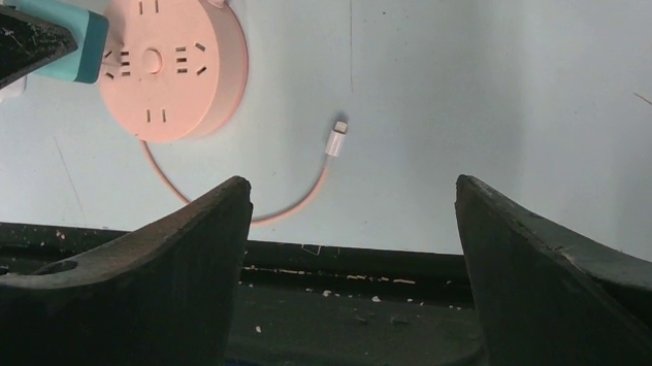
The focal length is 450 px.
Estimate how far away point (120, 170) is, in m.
0.329
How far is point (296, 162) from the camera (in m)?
0.274
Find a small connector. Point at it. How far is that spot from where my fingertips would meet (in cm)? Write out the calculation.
Where the fingertips would meet: pixel (352, 188), depth ≈ 14.9 cm
Small connector: pixel (339, 130), depth ≈ 25.8 cm
Forward = object depth − fingertip depth = 25.8 − 14.9 = 10.9 cm
Right of the fingertips ≈ -0.8 cm
Down from the fingertips ≈ -2.1 cm
Straight-line distance = √(forward² + right² + down²) = √(10.9² + (-0.8)² + (-2.1)²) = 11.1 cm
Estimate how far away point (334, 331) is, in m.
0.275
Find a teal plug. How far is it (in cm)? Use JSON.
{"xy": [75, 67], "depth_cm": 24.0}
